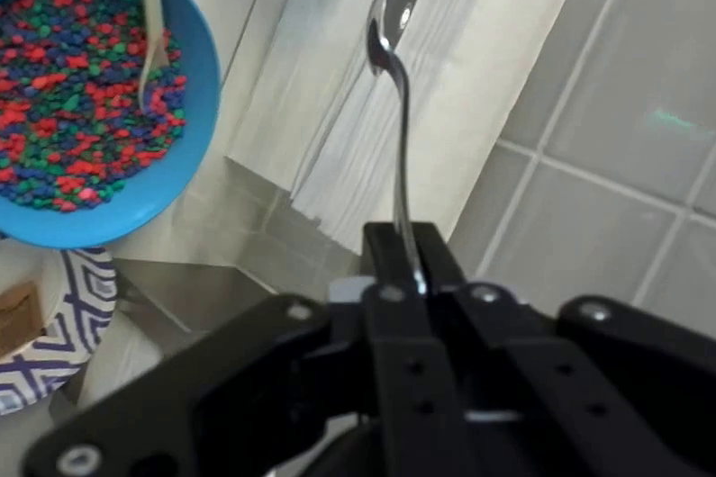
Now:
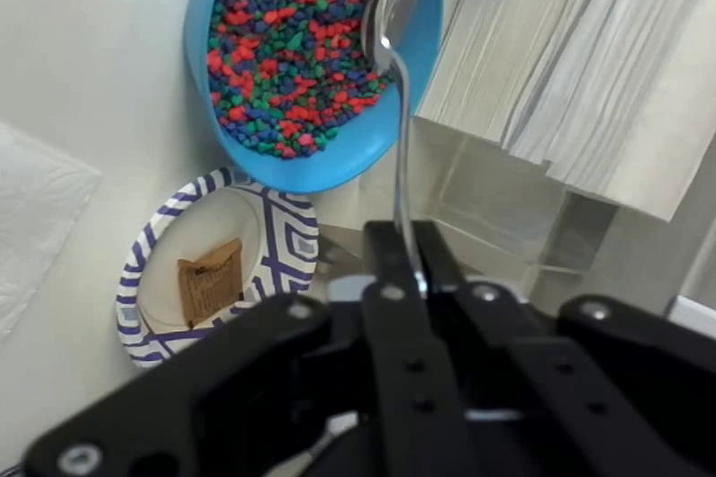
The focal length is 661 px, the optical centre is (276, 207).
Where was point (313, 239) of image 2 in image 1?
[110, 281]
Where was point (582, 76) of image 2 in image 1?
[349, 141]
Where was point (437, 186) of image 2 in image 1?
[258, 219]
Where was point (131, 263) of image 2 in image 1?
out of view
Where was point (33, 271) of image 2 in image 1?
out of view
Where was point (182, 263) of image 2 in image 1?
out of view
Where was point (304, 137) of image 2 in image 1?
[86, 191]
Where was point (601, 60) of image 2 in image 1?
[363, 129]
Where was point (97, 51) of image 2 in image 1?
out of view
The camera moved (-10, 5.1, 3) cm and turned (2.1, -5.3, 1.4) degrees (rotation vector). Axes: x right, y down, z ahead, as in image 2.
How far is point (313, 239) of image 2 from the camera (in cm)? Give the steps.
In image 1: (110, 281)
Lens distortion: small
With the camera's turn undone = (110, 281) rotated by (-2.1, 5.3, -1.4) degrees = (175, 307)
Shift in x = 175 − 313 = -138 px
Pixels from centre = 175 − 276 = -101 px
Depth = (focal length × move right − pixels from centre × move ahead) ÷ shift = (661 × (-10) − (-101) × 3) ÷ (-138) = (-6610 − (-303)) ÷ (-138) = -6307 ÷ (-138) = 45.7 cm
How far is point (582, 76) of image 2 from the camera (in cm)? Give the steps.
In image 1: (349, 141)
Lens distortion: small
With the camera's turn undone = (349, 141) rotated by (-2.1, 5.3, -1.4) degrees = (410, 162)
Shift in x = 410 − 582 = -172 px
Pixels from centre = 410 − 276 = 134 px
Depth = (focal length × move right − pixels from centre × move ahead) ÷ shift = (661 × (-10) − 134 × 3) ÷ (-172) = (-6610 − 402) ÷ (-172) = -7012 ÷ (-172) = 40.8 cm
